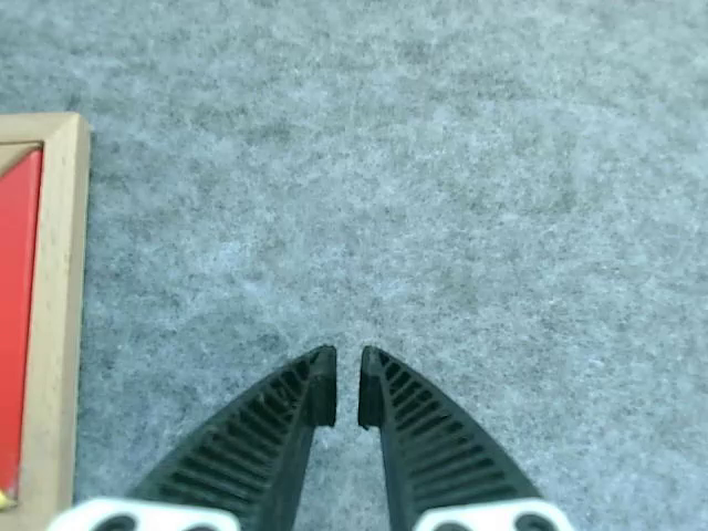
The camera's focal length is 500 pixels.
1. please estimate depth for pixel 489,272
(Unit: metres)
approx. 0.155 metres
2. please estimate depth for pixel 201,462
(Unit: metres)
approx. 0.084 metres
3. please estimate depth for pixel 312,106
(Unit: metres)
approx. 0.166 metres
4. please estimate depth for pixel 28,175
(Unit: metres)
approx. 0.144 metres
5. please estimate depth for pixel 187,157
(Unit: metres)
approx. 0.158 metres
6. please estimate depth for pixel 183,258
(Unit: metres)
approx. 0.149 metres
